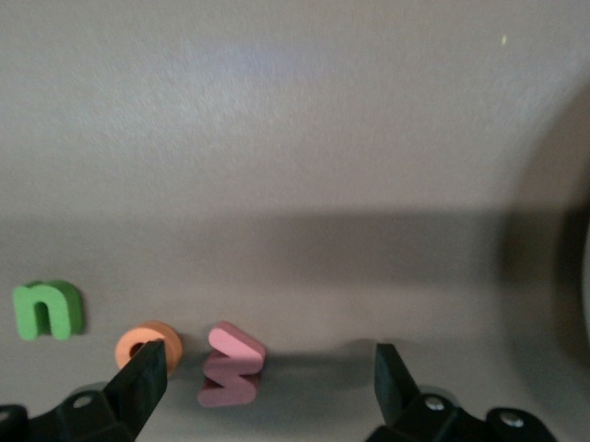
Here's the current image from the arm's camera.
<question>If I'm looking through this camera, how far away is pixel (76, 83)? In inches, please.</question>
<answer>5.6 in</answer>
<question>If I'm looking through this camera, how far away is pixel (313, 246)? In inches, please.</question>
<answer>5.7 in</answer>
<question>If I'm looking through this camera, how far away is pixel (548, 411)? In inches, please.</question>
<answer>5.8 in</answer>
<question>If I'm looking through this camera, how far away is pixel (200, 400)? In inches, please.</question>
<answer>5.9 in</answer>
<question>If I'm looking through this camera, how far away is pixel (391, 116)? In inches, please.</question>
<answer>5.4 in</answer>
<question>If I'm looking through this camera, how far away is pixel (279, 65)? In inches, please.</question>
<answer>5.4 in</answer>
